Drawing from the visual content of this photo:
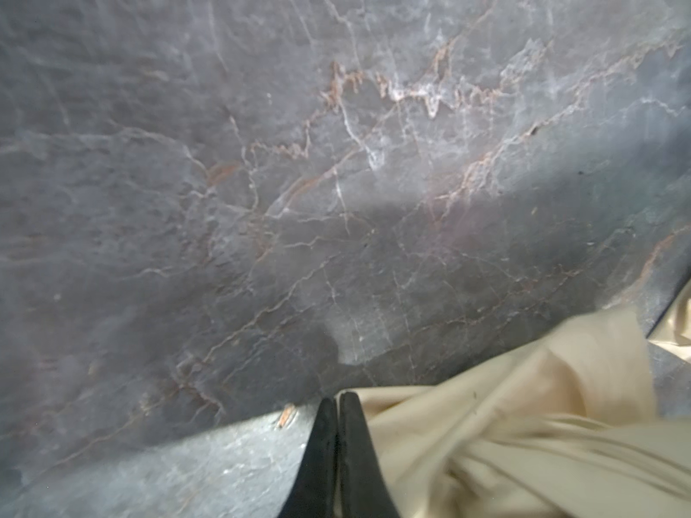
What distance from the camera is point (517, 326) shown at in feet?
0.436

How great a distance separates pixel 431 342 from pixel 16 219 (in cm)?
12.5

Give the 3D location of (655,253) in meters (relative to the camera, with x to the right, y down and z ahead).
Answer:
(0.167, -0.003, 0.162)

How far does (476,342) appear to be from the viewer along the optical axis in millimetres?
125

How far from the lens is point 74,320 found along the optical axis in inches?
2.67

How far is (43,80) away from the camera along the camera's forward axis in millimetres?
56

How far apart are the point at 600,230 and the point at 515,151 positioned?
0.068m

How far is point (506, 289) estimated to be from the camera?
0.125 meters

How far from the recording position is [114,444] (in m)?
0.078

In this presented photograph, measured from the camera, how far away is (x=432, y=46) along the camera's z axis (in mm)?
86

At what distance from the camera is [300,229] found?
84 millimetres

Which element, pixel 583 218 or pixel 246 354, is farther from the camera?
pixel 583 218

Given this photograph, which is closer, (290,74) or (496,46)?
(290,74)

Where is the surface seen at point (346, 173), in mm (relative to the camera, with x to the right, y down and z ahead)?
(0, -24, 86)

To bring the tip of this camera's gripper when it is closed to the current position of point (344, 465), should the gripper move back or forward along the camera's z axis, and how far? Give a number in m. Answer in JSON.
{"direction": "back", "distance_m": 0.029}

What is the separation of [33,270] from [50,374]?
0.99 inches

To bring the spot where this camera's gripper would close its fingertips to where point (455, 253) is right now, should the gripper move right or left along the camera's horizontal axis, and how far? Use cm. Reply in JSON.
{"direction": "right", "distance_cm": 4.4}

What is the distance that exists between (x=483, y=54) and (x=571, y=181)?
0.217ft

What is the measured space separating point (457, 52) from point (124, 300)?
0.116 meters

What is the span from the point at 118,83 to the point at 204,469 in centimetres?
10.3

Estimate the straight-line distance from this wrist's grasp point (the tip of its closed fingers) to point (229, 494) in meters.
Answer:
0.043

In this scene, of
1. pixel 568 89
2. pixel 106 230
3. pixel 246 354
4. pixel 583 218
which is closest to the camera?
pixel 106 230

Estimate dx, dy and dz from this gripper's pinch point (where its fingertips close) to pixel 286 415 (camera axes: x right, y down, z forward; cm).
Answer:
(-1.6, 0.1, 0.1)

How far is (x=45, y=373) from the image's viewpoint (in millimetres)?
68

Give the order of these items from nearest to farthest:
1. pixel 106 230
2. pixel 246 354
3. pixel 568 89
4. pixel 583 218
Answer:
1. pixel 106 230
2. pixel 246 354
3. pixel 568 89
4. pixel 583 218

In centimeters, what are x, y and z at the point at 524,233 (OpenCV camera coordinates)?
(7.3, -1.0, 12.1)

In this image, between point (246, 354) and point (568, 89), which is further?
point (568, 89)
